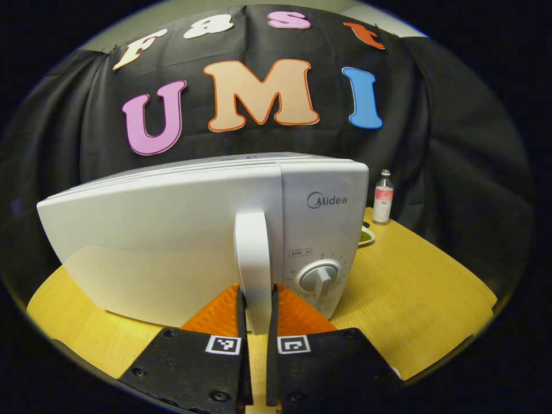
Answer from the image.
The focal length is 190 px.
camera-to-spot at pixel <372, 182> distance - 58.1 centimetres.
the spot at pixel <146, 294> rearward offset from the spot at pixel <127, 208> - 3.2 centimetres.
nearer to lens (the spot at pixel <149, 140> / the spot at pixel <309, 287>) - The spot at pixel <309, 287>.
